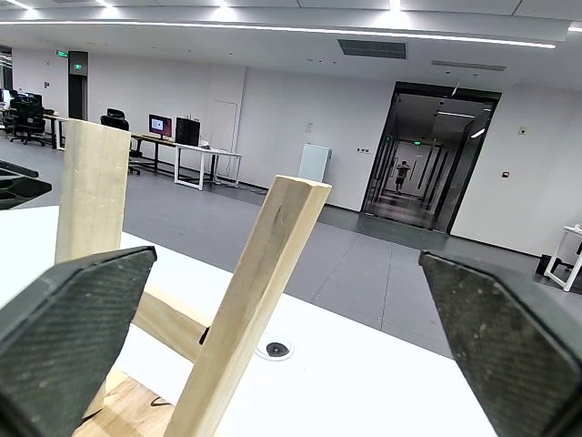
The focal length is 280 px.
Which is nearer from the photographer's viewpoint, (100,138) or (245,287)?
(245,287)

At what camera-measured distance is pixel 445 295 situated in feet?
0.272

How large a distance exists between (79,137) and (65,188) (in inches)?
1.33

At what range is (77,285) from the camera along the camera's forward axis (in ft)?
0.197

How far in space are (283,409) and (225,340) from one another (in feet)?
0.607

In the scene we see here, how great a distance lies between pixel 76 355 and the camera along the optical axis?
60 millimetres

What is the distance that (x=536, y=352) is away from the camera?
5.2cm

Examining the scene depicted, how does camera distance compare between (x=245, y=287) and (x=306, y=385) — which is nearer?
(x=245, y=287)

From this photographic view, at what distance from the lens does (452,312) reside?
0.080m

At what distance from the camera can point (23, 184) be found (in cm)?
22.4

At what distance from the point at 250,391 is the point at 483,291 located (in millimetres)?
276

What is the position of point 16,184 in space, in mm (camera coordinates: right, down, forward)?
(-225, -42, 226)

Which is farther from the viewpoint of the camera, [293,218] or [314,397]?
[314,397]

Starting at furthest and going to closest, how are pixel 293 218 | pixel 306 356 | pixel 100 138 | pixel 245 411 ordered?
1. pixel 306 356
2. pixel 245 411
3. pixel 100 138
4. pixel 293 218

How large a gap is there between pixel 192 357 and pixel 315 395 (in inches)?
7.39

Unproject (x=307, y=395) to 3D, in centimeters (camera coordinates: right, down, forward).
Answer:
(1.9, 17.0, 29.4)

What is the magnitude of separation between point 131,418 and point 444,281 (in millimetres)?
259

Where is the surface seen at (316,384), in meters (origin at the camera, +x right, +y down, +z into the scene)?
(0.031, 0.167, 0.310)

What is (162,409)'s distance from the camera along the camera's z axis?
236mm

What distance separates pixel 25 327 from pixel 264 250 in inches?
3.22

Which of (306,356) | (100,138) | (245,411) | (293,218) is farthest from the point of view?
(306,356)

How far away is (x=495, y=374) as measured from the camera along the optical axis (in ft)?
0.206

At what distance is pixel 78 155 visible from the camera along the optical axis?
0.165 m
